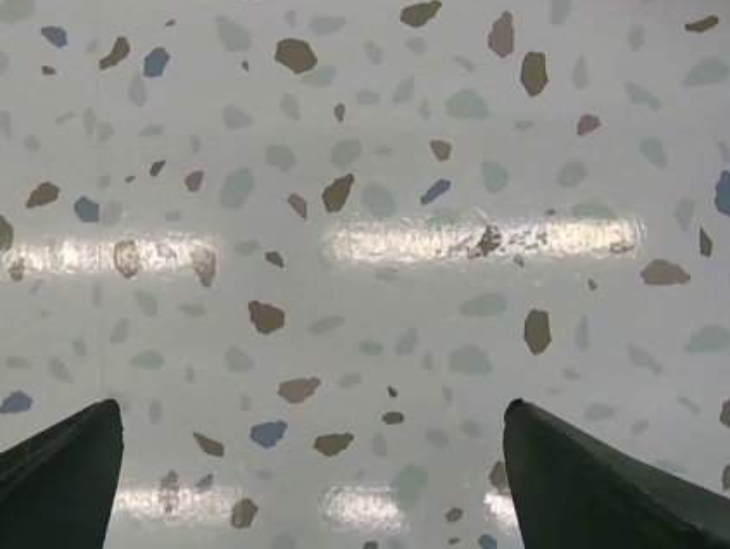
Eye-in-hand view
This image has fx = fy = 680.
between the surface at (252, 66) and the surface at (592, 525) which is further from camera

the surface at (252, 66)

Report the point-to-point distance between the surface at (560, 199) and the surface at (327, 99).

119 millimetres

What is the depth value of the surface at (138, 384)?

331 millimetres

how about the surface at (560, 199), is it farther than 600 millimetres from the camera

nope

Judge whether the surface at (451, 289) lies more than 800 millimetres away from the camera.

nope

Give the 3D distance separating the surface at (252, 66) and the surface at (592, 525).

289 millimetres

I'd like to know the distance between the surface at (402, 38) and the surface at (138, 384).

211 millimetres

